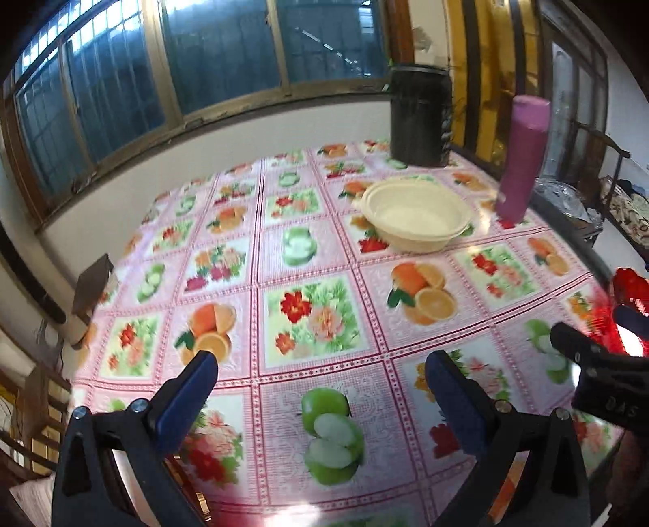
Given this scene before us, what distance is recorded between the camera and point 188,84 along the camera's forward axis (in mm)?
892

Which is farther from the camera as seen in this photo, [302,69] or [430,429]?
[302,69]

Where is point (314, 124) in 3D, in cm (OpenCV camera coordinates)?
(-2.8, -78.9, 109.8)

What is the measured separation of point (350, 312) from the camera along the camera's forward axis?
0.837 feet

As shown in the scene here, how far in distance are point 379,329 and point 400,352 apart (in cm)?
3.2

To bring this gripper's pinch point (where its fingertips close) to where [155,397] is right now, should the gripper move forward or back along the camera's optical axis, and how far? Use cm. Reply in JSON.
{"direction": "back", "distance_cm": 6.4}

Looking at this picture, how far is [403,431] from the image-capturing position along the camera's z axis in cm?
16.5

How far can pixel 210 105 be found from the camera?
1.018 meters

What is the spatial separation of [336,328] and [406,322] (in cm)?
7.0

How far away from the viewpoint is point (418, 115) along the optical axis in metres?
0.412

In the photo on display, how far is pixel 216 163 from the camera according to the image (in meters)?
1.109

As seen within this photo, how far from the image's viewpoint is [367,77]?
108.4 cm

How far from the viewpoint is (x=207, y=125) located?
0.975 metres

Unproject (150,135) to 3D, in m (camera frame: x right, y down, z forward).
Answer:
(-0.950, -0.803, 0.982)

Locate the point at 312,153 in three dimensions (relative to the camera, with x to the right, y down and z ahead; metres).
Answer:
(-0.020, -0.331, 0.597)

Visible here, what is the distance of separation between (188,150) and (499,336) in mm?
1385

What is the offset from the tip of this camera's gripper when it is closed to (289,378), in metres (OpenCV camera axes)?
(-0.028, 0.056, 0.082)

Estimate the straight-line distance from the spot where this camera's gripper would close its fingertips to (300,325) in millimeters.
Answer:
124

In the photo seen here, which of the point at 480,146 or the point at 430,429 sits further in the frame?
the point at 480,146

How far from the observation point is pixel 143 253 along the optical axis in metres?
0.392

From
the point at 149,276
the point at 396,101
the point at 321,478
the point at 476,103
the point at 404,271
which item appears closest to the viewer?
the point at 321,478

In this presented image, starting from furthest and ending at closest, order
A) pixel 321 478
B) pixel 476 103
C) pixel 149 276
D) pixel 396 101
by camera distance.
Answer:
pixel 476 103
pixel 396 101
pixel 149 276
pixel 321 478

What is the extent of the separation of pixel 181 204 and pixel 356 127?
103.5cm

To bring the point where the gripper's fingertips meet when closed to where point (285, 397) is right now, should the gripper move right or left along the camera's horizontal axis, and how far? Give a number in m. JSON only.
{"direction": "left", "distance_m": 0.030}

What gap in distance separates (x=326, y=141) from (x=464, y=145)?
0.889 metres

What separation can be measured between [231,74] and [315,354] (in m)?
1.436

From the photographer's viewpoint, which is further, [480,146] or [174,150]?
[480,146]
